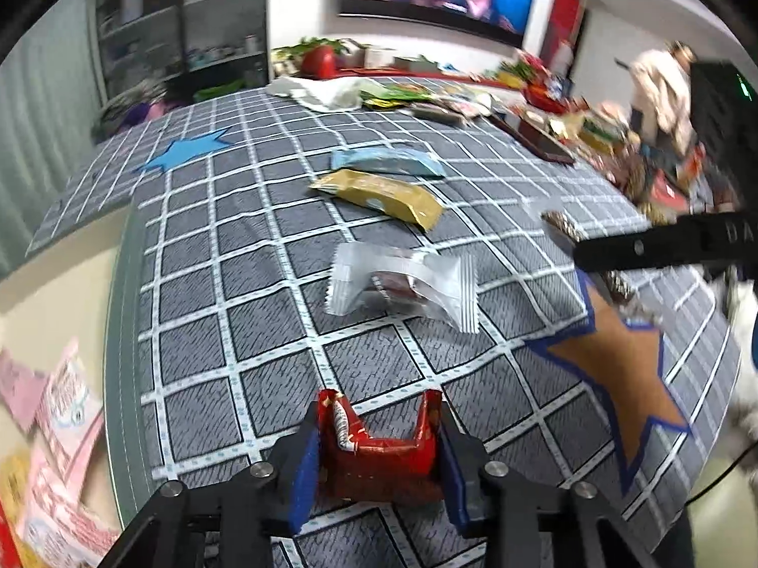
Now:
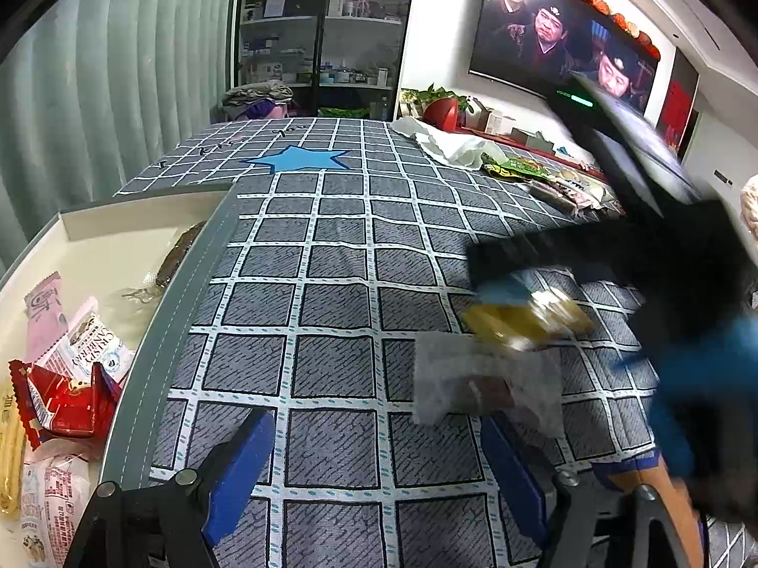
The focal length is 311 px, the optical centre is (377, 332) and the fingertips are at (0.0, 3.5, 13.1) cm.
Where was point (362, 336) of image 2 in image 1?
[281, 288]
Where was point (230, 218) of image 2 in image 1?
[139, 229]
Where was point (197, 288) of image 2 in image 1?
[131, 302]
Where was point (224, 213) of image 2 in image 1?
[132, 227]
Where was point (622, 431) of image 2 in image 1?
[548, 306]
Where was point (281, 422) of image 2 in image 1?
[236, 386]
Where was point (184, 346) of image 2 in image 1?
[137, 357]
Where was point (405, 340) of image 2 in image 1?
[320, 280]
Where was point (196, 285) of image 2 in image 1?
[130, 299]
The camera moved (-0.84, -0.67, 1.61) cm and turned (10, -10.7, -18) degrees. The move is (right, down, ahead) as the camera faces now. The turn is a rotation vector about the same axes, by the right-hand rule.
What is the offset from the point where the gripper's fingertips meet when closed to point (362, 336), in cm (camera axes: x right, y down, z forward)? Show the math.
Match in image 1: (281, 288)
Lens distortion: too large to triangulate
Estimated depth ≈ 15.0 cm
Right of the camera = (x − centre x) × depth ÷ focal length = (362 − 377) × 15.0 ÷ 311 = -0.7 cm
Down from the camera = (y − centre y) × depth ÷ focal length = (336 − 332) × 15.0 ÷ 311 = 0.2 cm
Offset = (right, down, depth) − fingertips = (-0.7, 0.2, 15.0) − (0.0, 3.5, 13.1) = (-0.7, -3.3, 1.9) cm
Would closing now pinch that exact spot? no
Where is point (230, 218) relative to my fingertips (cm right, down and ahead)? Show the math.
Match in image 1: (139, 229)
Lens distortion: too large to triangulate
Estimated depth ≈ 17.9 cm
Right of the camera ≈ -9.8 cm
Down from the camera ≈ -7.5 cm
Offset = (right, down, depth) − fingertips = (-9.8, -7.5, 17.9) − (0.0, 3.5, 13.1) = (-9.8, -11.0, 4.8) cm
Would closing now pinch that exact spot? no
